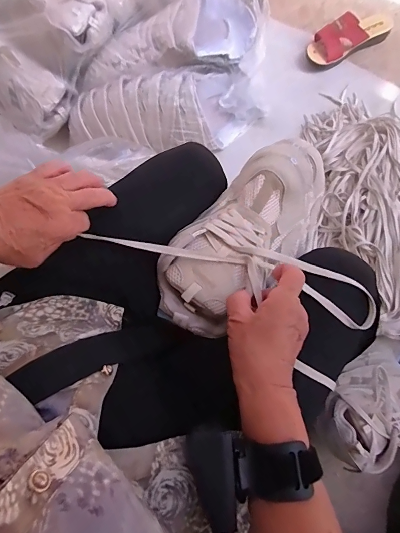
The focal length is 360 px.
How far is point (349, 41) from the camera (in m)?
0.84
